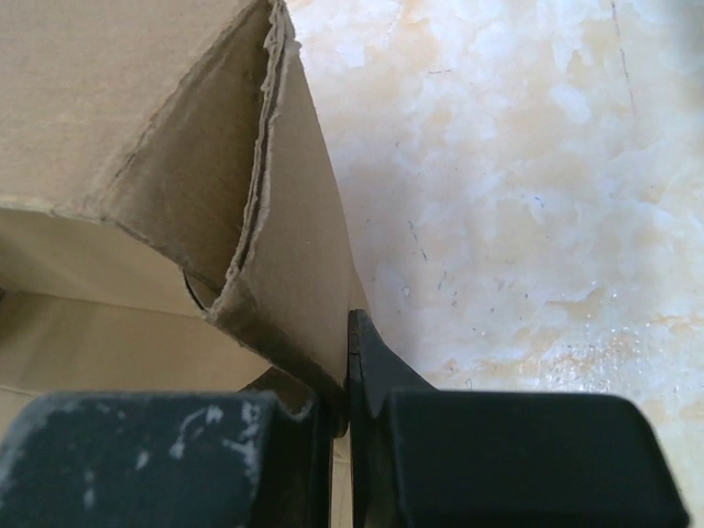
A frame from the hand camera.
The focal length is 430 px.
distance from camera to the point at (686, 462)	190 mm.
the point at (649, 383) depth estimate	198 mm.
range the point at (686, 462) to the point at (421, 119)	210 mm.
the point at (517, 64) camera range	238 mm.
